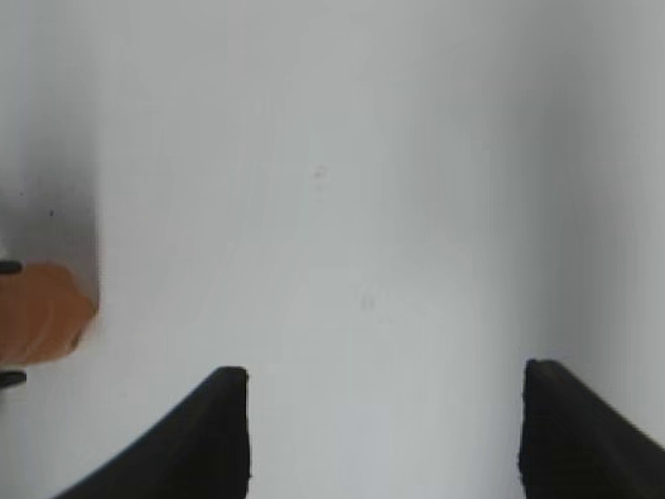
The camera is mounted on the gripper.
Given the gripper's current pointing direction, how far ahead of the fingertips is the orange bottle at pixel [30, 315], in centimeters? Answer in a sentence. For the fingertips to be even with the orange bottle at pixel [30, 315], the arm must advance 21.1 centimeters.
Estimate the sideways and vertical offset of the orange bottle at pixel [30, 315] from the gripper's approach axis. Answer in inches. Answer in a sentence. The gripper should go 7.6 inches to the left and 3.4 inches down.
